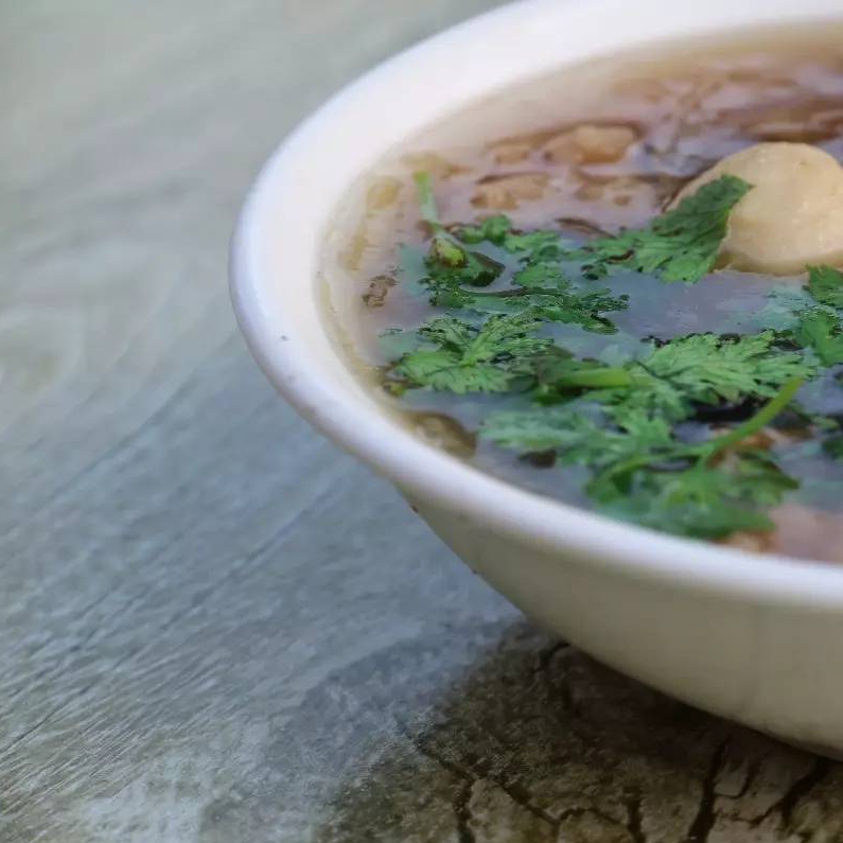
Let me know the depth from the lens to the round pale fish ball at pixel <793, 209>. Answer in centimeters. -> 31.5 cm
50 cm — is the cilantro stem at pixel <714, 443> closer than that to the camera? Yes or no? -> Yes
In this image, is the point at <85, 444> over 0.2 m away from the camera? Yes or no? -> Yes
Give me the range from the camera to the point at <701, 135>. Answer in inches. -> 14.1 in
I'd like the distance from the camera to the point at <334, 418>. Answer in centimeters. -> 25.3 cm
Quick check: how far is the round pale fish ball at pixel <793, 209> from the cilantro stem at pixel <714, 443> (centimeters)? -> 6.2 cm
